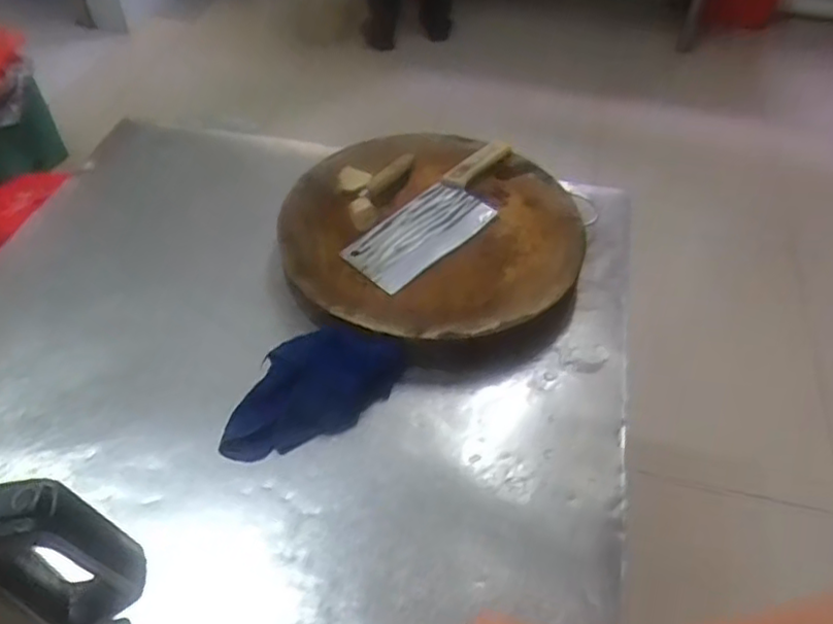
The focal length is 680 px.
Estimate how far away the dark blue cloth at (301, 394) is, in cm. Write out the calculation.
Endpoints: (225, 427), (406, 359)
Real size: about 20.2 cm
Size in pixels = sqrt((406 - 225)^2 + (427 - 359)^2) = 193 px
Depth = focal length * real size / size in pixels = 680 * 20.2 / 193 = 71.2 cm
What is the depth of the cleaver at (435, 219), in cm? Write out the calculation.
Endpoints: (353, 267), (511, 150)
Real size: about 24.6 cm
Size in pixels = sqrt((511 - 353)^2 + (267 - 150)^2) = 197 px
Depth = focal length * real size / size in pixels = 680 * 24.6 / 197 = 84.9 cm
